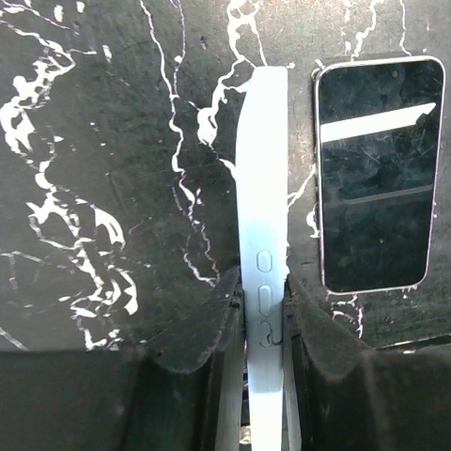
To pick up the black phone, how wide is it across? Reply in plain English.
It's about 2.7 in across.

How big is the black phone along its longest side? Reply in plain English.
It's 5.7 in long.

The black phone is how far from the camera? Reply in plain English.
Looks like 9.5 in.

